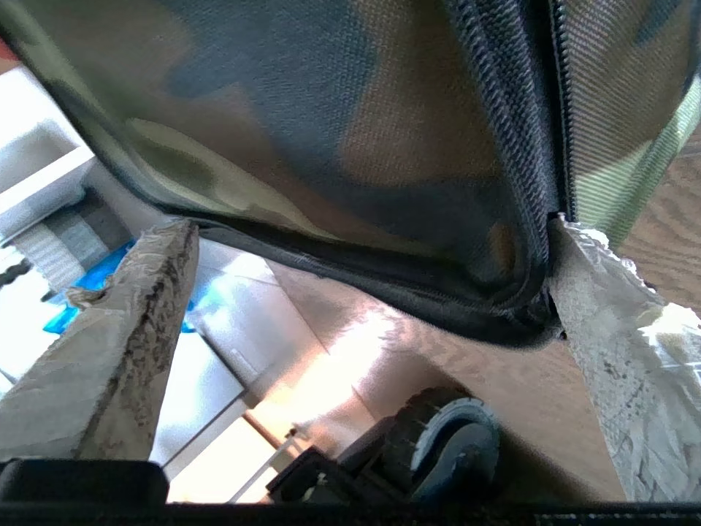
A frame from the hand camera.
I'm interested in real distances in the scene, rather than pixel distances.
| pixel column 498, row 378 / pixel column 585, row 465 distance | 11.8 cm |
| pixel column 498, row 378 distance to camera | 48.8 cm |
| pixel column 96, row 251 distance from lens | 162.3 cm |
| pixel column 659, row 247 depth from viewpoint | 26.8 cm |
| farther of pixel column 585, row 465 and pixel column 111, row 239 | Pixel column 111, row 239 |
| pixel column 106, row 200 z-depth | 163.1 cm |
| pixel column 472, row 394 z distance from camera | 55.2 cm |
